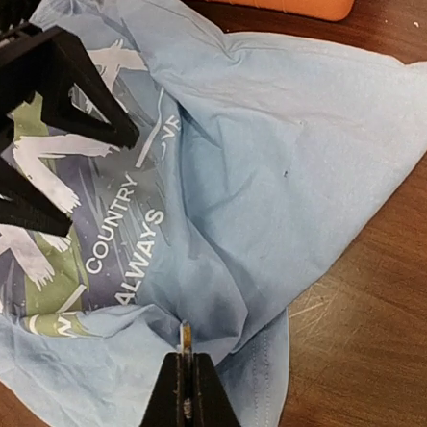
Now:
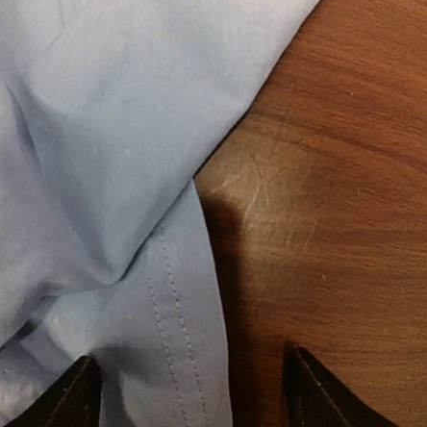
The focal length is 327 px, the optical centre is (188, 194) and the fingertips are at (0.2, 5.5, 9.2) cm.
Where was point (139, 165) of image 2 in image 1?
[263, 294]
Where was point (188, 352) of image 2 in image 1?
[266, 393]
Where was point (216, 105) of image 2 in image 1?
[309, 270]
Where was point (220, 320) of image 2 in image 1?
[286, 379]
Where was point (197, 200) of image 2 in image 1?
[287, 318]
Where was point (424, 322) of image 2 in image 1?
[402, 410]
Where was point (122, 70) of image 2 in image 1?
[261, 239]
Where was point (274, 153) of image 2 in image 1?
[334, 298]
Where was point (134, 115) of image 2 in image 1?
[264, 266]
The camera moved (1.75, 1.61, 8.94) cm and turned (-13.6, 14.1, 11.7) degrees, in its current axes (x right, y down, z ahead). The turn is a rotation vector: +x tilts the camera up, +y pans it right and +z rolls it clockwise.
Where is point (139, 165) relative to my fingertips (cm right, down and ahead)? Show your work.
Match in image 1: (263, 294)
Lens distortion: too large to triangulate
Estimated depth: about 9.4 cm
Right of the camera = (x - centre x) * depth / focal length = (139 - 188) * 9.4 / 327 = -1.4 cm
Down from the camera = (y - centre y) * depth / focal length = (165 - 194) * 9.4 / 327 = -0.8 cm
From the fingertips = (right, down, depth) - fingertips = (-1.4, -0.8, 9.4) - (0.2, 5.5, 9.2) = (-1.6, -6.3, 0.2) cm
Would the fingertips close on that exact spot? no
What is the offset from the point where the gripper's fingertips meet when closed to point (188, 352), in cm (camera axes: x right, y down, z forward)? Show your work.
Match in image 1: (266, 393)
Lens distortion: too large to triangulate
Estimated depth: about 8.8 cm
Right of the camera: about 0.0 cm
Down from the camera: about 4.6 cm
From the fingertips = (right, down, depth) - fingertips = (0.0, 4.6, 8.8) - (0.2, 5.5, 9.2) = (-0.2, -0.9, -0.4) cm
Would the fingertips close on that exact spot? yes
